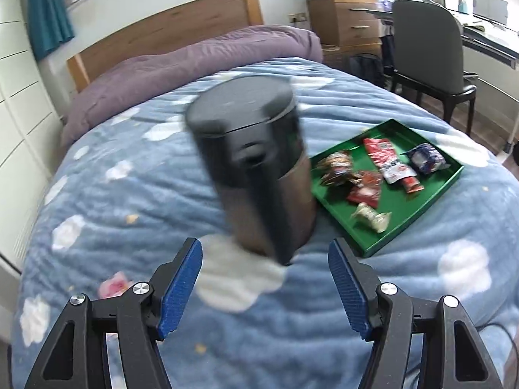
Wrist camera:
Q: Suppose the left side of the image were blacked out. Would the part of the tray at 392,233 be hidden?
A: no
Q: To set a cup down right next to the tray at 392,233, which side of the image should it go on, right or left?
A: right
